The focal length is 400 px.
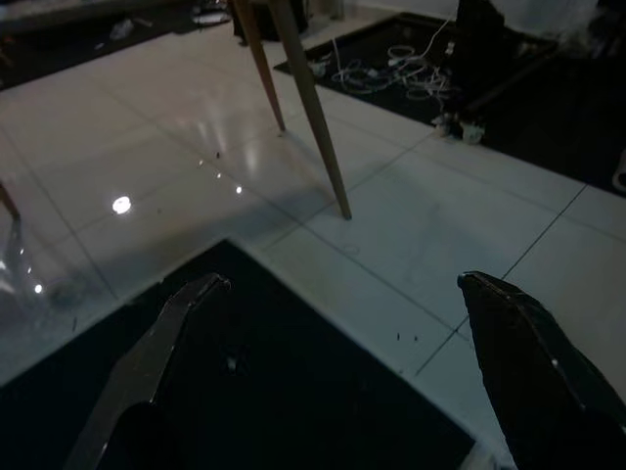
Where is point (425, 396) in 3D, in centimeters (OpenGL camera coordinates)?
(23.5, -35.4, -85.5)

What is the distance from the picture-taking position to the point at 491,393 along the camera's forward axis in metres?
0.093

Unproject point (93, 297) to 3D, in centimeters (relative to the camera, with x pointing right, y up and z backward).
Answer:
(-63.7, -18.9, -113.8)

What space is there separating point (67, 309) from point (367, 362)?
83.9 cm

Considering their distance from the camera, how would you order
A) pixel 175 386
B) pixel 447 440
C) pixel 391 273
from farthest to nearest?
pixel 391 273, pixel 447 440, pixel 175 386

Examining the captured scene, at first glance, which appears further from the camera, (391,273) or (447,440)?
(391,273)

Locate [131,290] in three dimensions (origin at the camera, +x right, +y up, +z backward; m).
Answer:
(-0.529, -0.170, -1.141)

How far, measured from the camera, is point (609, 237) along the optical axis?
1131mm

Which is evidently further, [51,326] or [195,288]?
[51,326]

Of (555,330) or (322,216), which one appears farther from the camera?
(322,216)

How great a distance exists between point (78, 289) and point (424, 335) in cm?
98.2

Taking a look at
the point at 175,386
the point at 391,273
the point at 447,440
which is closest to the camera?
the point at 175,386

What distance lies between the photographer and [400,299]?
1037 millimetres

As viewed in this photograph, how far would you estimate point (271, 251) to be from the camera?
1206 mm

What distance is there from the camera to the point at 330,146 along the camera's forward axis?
1168 millimetres

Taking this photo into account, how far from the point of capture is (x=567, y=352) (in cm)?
7.4

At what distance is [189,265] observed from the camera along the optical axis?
3.905 ft

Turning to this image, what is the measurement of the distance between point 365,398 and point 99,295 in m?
0.799

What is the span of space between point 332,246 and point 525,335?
3.680ft

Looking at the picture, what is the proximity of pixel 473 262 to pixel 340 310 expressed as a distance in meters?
0.399

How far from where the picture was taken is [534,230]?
117.1 cm

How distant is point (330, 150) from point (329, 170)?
0.064 m

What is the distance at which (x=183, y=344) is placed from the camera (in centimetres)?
7.5
